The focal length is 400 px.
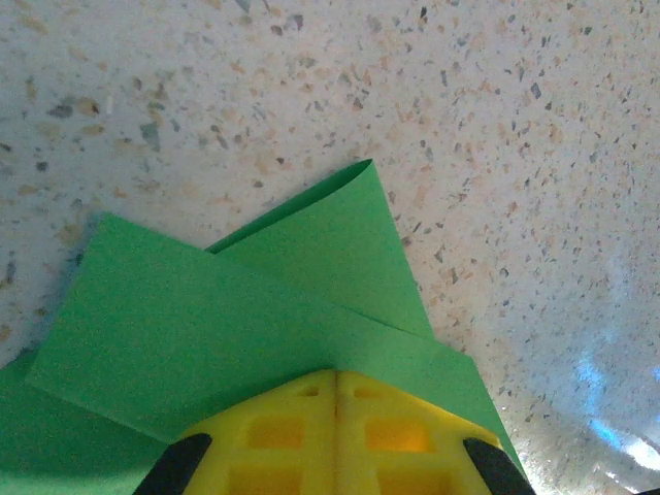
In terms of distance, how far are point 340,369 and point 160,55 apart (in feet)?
0.231

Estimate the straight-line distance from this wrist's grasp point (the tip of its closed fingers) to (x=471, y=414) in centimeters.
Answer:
5.0

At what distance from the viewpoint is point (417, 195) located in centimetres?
9.6

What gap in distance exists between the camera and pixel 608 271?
0.155 meters

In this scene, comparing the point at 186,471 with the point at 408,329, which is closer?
the point at 186,471

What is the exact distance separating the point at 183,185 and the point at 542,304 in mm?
122

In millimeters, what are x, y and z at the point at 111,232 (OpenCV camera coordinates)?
(-34, -2, 62)

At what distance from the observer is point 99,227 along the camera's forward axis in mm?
61

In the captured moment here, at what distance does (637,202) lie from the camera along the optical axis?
0.512ft

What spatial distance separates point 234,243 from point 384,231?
33 millimetres

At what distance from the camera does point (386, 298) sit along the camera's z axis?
0.094 meters

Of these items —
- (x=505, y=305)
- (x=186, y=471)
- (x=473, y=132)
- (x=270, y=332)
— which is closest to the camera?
(x=186, y=471)

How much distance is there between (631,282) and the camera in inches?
6.62

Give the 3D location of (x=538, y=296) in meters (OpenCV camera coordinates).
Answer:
(0.069, 0.016, 0.133)

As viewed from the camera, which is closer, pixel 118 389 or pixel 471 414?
pixel 118 389

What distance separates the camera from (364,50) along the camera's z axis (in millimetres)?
81

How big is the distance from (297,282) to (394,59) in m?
0.051

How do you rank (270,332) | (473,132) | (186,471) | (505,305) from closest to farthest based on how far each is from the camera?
(186,471)
(270,332)
(473,132)
(505,305)

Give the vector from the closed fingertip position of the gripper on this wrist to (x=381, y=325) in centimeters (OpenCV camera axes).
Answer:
(1.1, -1.6, 0.2)

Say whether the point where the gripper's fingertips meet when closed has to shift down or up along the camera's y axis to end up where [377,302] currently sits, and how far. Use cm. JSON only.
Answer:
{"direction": "up", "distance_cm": 2.1}

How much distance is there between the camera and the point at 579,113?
123 mm

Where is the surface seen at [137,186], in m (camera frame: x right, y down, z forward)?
(-0.031, -0.010, 0.065)

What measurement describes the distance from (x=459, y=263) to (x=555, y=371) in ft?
0.254

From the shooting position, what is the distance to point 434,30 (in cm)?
8.8

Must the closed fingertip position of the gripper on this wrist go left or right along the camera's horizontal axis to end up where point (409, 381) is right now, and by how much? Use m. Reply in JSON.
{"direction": "right", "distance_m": 0.019}

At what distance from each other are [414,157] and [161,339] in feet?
0.214
